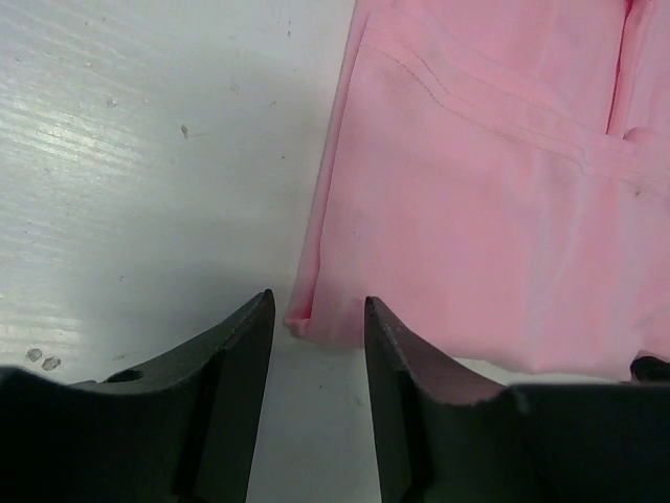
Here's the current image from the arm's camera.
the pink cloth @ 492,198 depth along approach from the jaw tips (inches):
3
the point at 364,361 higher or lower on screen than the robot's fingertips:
lower
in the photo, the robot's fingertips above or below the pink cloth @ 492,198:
below
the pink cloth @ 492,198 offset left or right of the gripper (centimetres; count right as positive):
8
